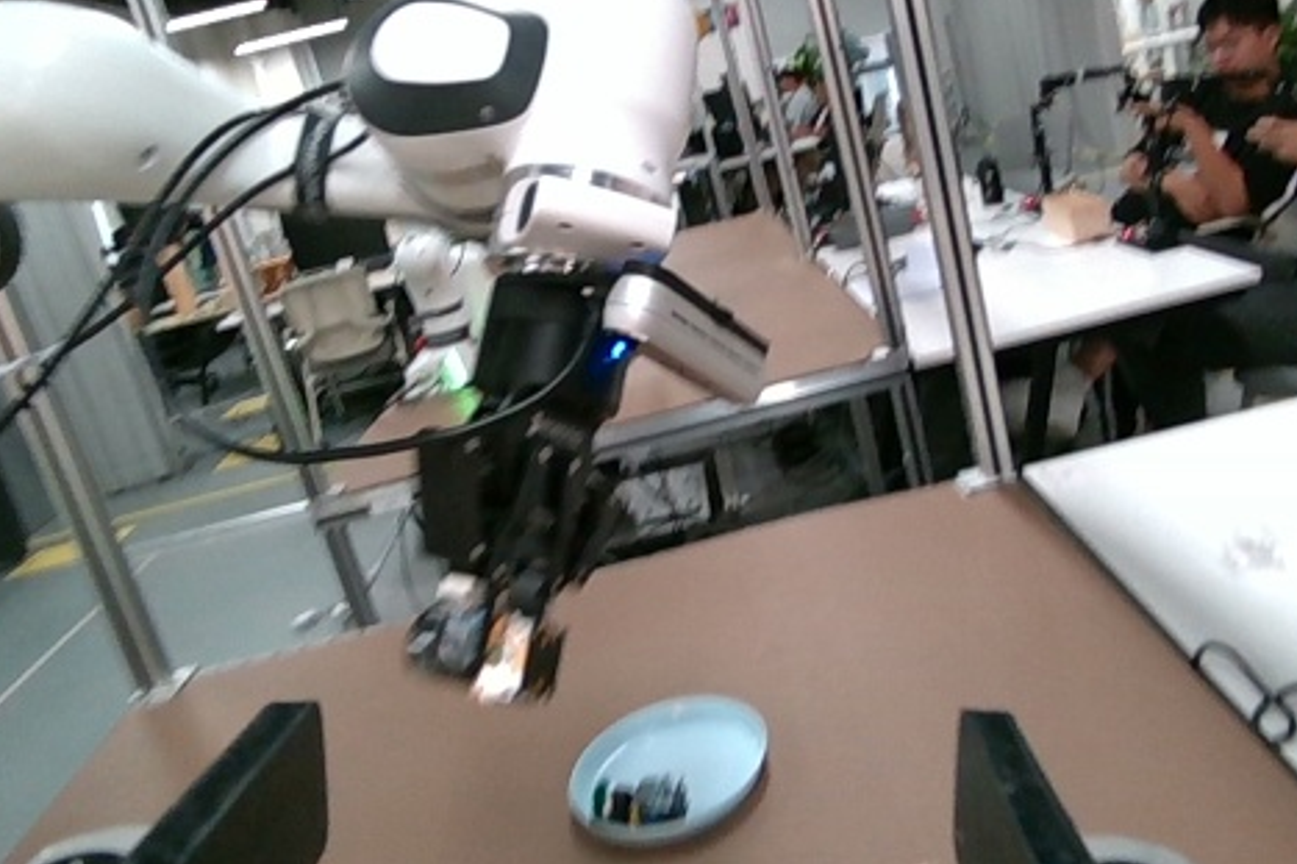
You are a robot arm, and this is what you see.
**Does the blue plate near column 704, row 745 lie closer to the camera than the switch, or farther from it?
A) closer
B) farther**
B

**Is the blue plate near column 704, row 745 wider than a width of 30 cm?
A) No
B) Yes**
A

**which way does the blue plate near column 704, row 745 need to move to get to the switch? left or right?
A) left
B) right**
A

